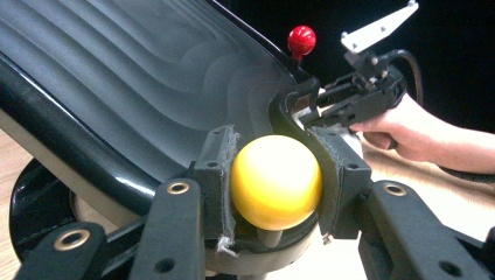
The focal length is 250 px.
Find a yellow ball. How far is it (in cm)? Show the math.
Location: (276, 179)
Opposite edges: (231, 183), (321, 183)
Span in pixels = 321 - 231 = 90 px
Physical span ≈ 3.0 cm
Distance = focal length × physical span / span in pixels = 250 × 3.0 / 90 = 8.3 cm
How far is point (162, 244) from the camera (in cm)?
5.3
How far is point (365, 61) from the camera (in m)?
0.268
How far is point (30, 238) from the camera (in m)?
0.193
